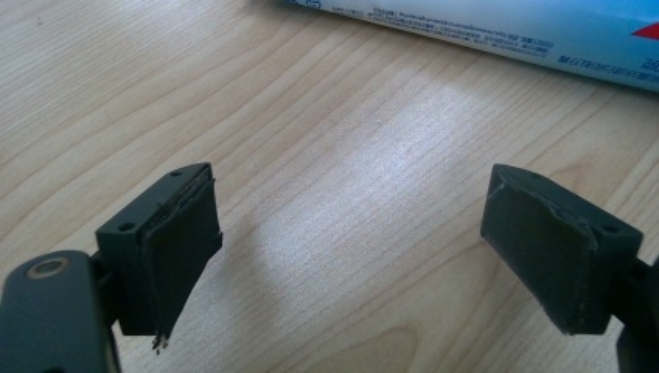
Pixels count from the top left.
<question>From this vantage point, how far off is point 177,224? In cm, please. Return JSON.</question>
<answer>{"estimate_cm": 7.4}</answer>
<question>What's the range from the camera to point 55,190? In cm, please. Return JSON.</question>
<answer>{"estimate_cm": 12.4}</answer>
<question>Say the depth of point 238,151. In cm, please. Return JSON.</question>
<answer>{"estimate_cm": 12.6}</answer>
<question>Work out how far point 599,190 is from the camera's viewpoint. In cm, please. Return JSON.</question>
<answer>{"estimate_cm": 11.2}</answer>
<question>Distance, point 238,151 to point 628,36? In cm, please. Return JSON.</question>
<answer>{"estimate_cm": 13.4}</answer>
<question>Checking: how far is point 247,322 from my camera right now? In cm, please. Return JSON.</question>
<answer>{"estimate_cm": 10.2}</answer>
<question>In this picture, how far from the camera is point 628,36? In cm, please. Return JSON.</question>
<answer>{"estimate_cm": 10.5}</answer>
<question>Distance of point 277,168 from the lens? In cm, please. Return JSON.</question>
<answer>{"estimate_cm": 12.2}</answer>
